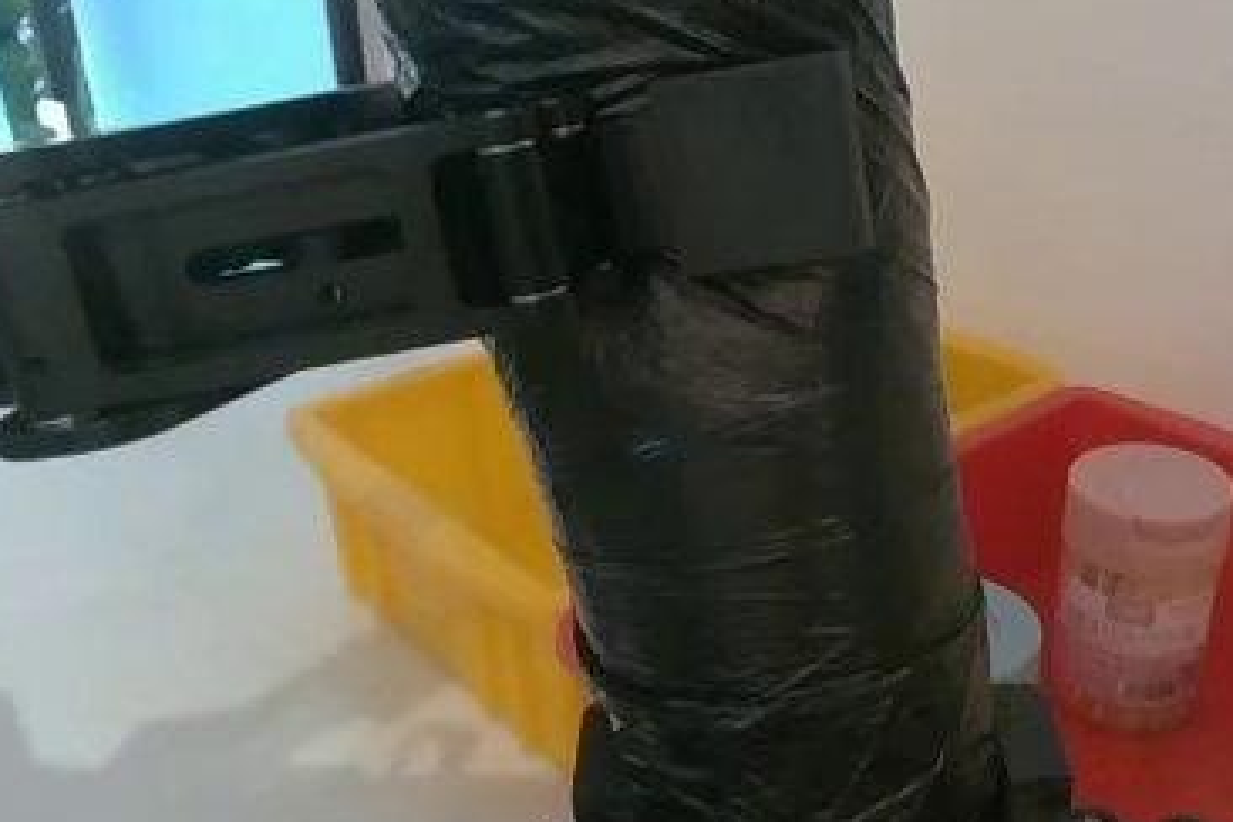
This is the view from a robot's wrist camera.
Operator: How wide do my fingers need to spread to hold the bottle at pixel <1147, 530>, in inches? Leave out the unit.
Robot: 1.7
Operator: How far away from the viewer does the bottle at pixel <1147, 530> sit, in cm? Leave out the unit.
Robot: 37.8
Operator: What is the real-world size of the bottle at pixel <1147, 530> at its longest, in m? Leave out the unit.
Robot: 0.086
